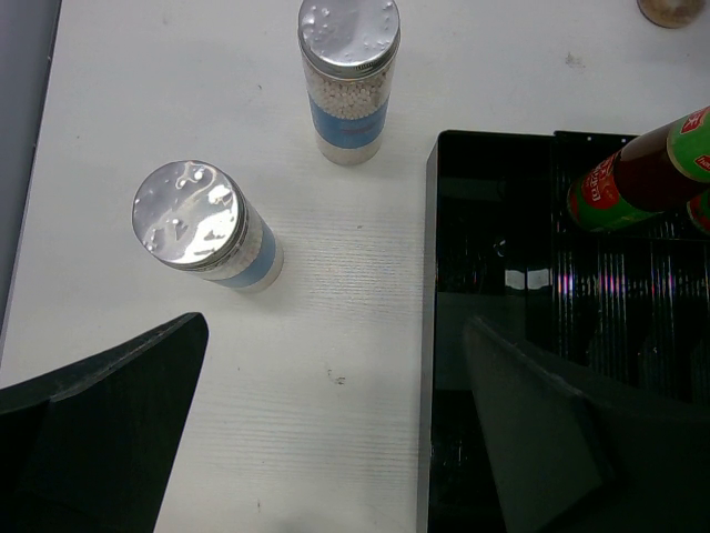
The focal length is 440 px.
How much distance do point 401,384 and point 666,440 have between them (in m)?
0.309

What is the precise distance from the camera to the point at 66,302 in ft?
1.198

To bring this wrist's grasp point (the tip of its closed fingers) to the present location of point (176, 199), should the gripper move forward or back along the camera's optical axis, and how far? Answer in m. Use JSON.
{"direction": "forward", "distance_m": 0.073}

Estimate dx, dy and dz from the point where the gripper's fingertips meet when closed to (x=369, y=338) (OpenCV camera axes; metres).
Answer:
(0.021, 0.037, 0.212)

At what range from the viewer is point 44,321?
0.363 metres

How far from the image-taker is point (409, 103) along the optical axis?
389 mm

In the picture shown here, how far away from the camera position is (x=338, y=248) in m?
0.371

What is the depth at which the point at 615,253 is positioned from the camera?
0.361 metres

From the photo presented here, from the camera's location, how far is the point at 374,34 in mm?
236

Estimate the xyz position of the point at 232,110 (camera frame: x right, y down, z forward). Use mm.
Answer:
(-107, -146, 388)

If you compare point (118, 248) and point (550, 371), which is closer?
point (550, 371)

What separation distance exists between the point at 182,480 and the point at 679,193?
407mm

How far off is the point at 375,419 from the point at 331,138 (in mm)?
225

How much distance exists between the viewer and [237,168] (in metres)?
0.381

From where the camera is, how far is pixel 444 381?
35.4 cm

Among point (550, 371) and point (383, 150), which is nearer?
point (550, 371)

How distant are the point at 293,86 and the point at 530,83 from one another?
0.216 meters

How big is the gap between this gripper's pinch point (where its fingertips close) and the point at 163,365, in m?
0.057

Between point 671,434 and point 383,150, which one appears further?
point 383,150

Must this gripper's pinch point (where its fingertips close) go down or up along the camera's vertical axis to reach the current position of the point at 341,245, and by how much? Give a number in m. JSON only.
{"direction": "up", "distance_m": 0.040}

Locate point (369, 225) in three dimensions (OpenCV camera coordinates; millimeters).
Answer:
(16, -41, 374)

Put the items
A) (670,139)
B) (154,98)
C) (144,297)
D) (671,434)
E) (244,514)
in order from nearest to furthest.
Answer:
(671,434), (670,139), (244,514), (144,297), (154,98)

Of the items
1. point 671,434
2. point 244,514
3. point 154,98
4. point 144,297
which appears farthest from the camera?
point 154,98

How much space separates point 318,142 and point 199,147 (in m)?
0.110

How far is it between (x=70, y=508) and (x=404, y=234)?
12.57 inches

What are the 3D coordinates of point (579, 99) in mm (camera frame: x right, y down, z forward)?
(208, -158, 390)

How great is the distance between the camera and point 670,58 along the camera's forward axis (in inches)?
15.56
